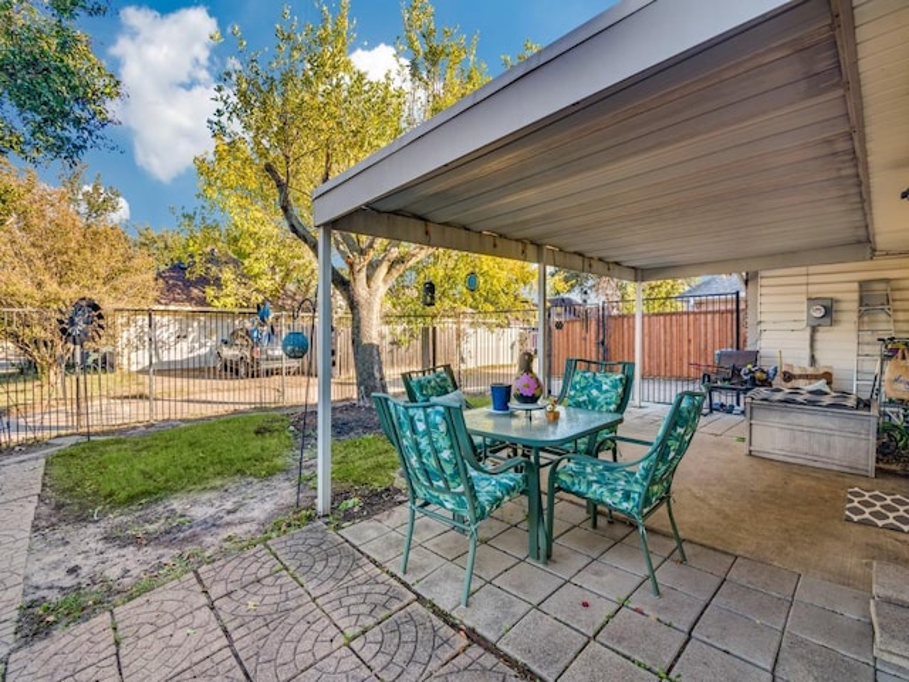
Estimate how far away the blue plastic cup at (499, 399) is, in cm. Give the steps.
Edge pixels: (500, 382), (500, 412)
True span ≈ 23.7 cm
Span in pixels = 412 - 382 = 30 px
Focal length ≈ 420 px
Distance from the camera = focal length · true span / span in pixels = 420 · 23.7 / 30 = 331.8 cm
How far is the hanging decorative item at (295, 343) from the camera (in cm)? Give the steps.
Edge pixels: (295, 331), (295, 359)
True span ≈ 24.9 cm
Span in pixels = 359 - 331 = 28 px
Distance from the camera = focal length · true span / span in pixels = 420 · 24.9 / 28 = 373.5 cm
